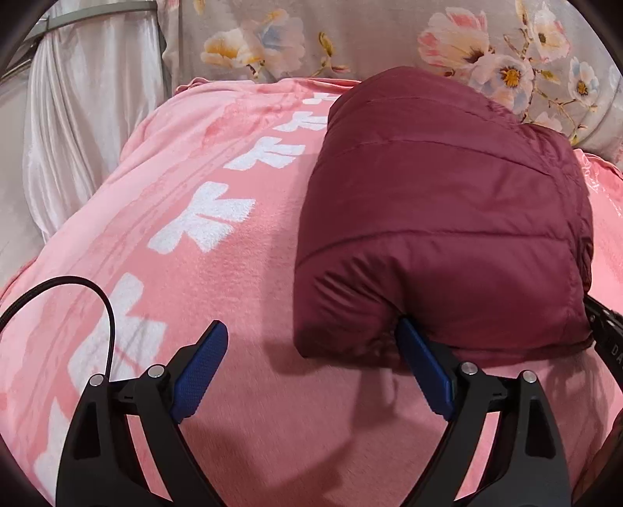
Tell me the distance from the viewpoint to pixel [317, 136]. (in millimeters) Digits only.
362
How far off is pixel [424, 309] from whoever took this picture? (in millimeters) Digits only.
89
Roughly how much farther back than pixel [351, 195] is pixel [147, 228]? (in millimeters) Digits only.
122
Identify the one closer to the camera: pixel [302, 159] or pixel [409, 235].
pixel [409, 235]
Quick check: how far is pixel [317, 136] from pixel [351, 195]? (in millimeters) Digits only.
304
